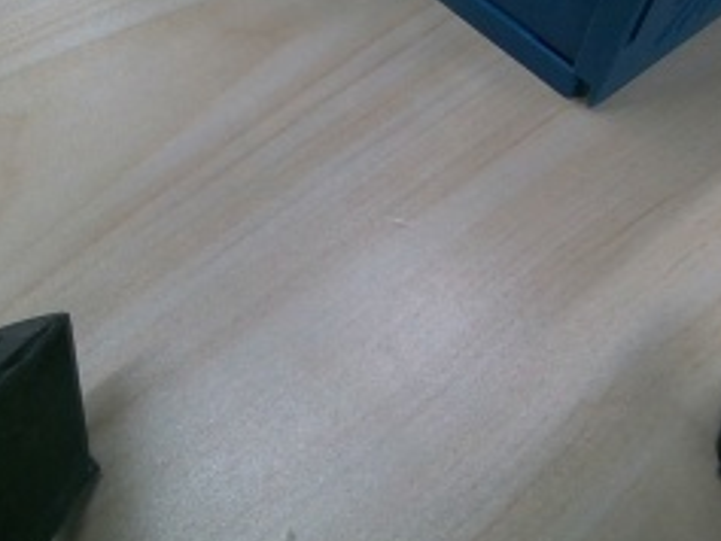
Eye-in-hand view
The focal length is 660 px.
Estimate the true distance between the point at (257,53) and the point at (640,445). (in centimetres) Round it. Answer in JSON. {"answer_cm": 10}
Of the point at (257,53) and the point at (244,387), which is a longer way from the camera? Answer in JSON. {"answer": "point at (257,53)"}
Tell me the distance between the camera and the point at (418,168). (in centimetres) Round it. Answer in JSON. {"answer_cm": 12}
